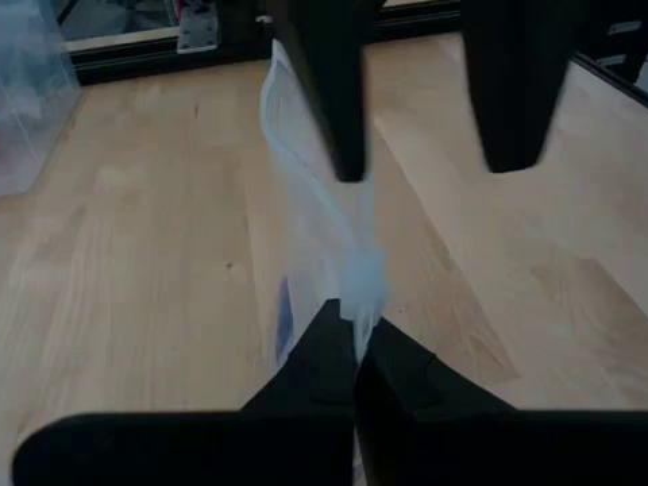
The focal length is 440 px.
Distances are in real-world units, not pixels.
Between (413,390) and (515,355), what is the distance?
192 mm

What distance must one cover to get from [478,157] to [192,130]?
266 millimetres

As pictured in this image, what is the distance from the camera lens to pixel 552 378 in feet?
0.72

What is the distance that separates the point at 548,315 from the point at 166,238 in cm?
25.3

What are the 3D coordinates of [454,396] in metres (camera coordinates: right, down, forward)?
(0.019, 0.022, 0.062)

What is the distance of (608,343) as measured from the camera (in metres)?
0.23

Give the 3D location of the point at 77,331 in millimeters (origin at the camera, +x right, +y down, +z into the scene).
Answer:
(-147, 53, 255)

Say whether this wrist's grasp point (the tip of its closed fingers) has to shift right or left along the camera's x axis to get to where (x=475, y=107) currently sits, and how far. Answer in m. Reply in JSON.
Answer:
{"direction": "right", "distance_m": 0.018}

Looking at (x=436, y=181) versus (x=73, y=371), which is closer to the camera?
(x=73, y=371)

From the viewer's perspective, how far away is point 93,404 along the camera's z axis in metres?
0.22

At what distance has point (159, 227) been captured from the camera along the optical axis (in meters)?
0.32

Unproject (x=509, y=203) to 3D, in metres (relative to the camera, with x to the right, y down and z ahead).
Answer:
(0.134, -0.029, 0.320)

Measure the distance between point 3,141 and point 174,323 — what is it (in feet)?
0.88

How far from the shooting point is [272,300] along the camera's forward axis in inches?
10.45

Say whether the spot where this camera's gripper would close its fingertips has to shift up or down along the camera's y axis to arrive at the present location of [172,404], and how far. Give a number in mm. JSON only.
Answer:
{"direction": "down", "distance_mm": 62}

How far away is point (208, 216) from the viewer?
1.075 feet

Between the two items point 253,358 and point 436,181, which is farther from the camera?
point 436,181

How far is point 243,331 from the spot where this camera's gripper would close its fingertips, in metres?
0.15

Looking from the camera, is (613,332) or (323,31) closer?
(323,31)

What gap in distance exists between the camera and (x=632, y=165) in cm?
34.5

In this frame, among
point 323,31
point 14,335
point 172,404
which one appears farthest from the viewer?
point 14,335

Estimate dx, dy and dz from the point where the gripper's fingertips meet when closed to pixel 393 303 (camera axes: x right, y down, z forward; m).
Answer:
(0.034, 0.016, 0.151)

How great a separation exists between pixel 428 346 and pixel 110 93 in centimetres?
46.0

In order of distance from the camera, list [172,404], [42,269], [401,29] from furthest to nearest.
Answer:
[401,29], [42,269], [172,404]

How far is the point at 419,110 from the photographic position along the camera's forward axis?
0.43 meters

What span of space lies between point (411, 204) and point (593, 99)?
0.24 m

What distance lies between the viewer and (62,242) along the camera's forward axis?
31.4cm
